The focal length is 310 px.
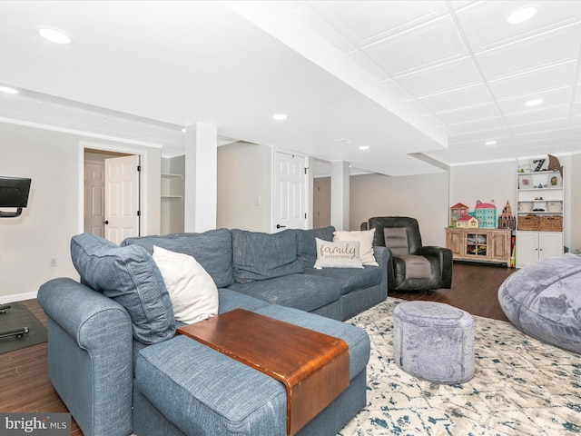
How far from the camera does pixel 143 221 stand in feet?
16.6

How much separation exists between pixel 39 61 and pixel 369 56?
7.76ft

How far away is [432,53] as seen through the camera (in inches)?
92.8

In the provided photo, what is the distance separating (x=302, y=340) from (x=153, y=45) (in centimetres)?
190

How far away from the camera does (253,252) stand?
2.91 m

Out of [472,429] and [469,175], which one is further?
[469,175]

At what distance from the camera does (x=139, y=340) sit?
4.92ft

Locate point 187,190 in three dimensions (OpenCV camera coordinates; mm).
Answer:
(-1234, -332, 3656)

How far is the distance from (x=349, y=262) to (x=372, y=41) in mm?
2234

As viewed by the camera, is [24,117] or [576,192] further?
[576,192]

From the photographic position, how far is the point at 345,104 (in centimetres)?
283

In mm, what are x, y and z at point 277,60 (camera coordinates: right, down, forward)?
(-87, -1039, 2014)

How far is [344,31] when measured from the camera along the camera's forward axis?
2.09 metres

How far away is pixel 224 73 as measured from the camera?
2229mm

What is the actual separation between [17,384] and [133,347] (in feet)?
3.88

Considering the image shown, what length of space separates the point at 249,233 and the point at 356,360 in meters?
1.70

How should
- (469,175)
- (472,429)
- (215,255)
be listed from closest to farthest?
1. (472,429)
2. (215,255)
3. (469,175)

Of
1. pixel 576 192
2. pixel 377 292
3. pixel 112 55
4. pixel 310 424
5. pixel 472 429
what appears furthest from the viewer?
pixel 576 192

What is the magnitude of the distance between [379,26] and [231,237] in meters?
2.02

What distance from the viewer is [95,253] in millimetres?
1586

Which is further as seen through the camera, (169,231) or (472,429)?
(169,231)

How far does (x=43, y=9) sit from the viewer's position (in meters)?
1.55

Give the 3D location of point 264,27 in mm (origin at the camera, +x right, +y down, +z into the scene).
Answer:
(-145, -1067, 1713)
